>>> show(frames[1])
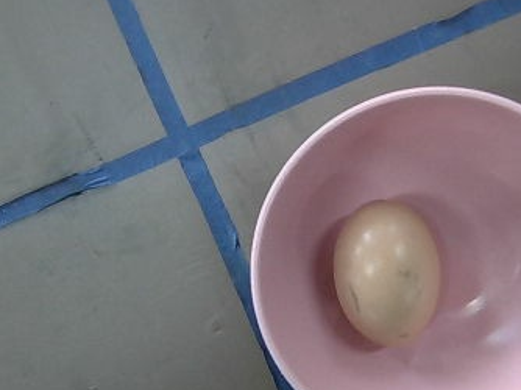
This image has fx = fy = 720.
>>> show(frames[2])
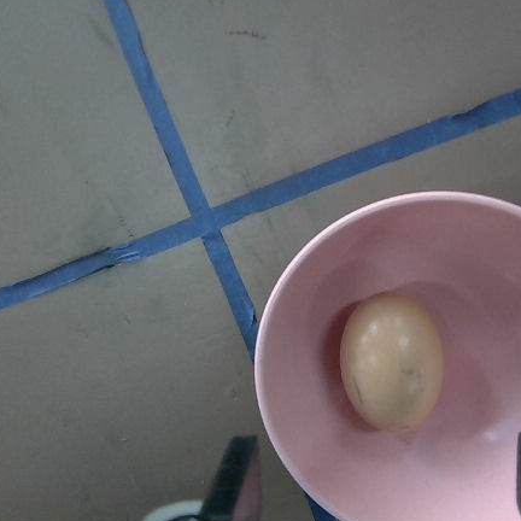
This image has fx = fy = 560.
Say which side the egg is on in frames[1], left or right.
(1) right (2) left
1

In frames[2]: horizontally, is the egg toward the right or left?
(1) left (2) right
2

